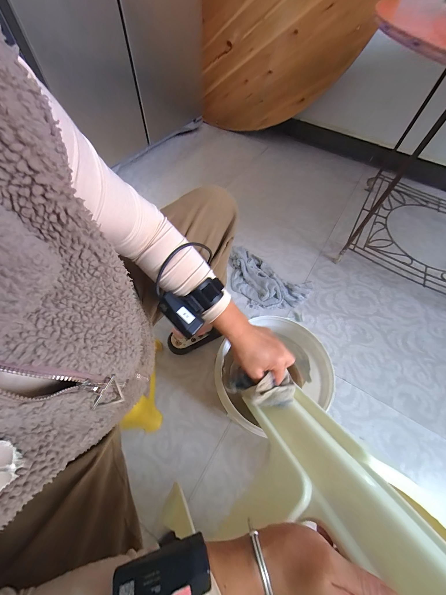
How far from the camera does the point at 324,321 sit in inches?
32.91

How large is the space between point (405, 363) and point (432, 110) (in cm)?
103.0

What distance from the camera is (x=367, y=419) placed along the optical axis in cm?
67.9

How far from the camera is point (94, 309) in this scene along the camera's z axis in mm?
196

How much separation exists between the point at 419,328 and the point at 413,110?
100.5 cm

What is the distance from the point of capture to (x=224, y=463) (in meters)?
0.608

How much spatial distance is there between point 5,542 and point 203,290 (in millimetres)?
326

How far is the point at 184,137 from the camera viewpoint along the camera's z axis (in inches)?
51.90

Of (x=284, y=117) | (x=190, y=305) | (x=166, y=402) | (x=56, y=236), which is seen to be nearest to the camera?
(x=56, y=236)

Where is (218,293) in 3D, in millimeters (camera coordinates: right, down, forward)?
(-7, -7, 345)

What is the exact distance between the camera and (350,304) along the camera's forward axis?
2.883ft

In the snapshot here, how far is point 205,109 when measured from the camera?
1372mm

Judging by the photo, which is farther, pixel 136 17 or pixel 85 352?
pixel 136 17

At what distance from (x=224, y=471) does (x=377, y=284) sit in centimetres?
86.5

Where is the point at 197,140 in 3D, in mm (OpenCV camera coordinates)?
(-148, -911, 1332)

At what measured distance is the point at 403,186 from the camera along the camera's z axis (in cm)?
110.6

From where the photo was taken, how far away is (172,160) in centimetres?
117.5

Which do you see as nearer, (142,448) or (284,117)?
(142,448)

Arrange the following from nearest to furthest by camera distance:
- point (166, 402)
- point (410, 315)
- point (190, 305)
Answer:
1. point (190, 305)
2. point (166, 402)
3. point (410, 315)

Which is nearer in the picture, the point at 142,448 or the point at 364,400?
the point at 142,448

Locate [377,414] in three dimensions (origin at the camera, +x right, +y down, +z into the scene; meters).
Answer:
(0.457, 0.347, 0.688)

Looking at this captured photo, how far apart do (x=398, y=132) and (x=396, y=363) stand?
46.21 inches

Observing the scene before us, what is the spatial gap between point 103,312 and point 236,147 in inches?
58.94
